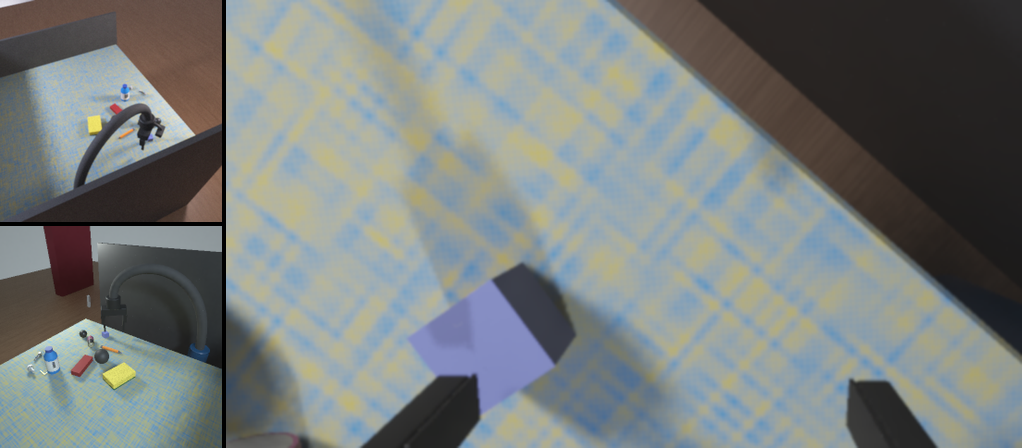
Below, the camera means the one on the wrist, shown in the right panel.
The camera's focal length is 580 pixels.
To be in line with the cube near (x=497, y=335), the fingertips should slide 4.3 cm left.
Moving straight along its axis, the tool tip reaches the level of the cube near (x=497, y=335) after 1.1 cm.
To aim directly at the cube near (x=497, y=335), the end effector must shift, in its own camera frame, up.
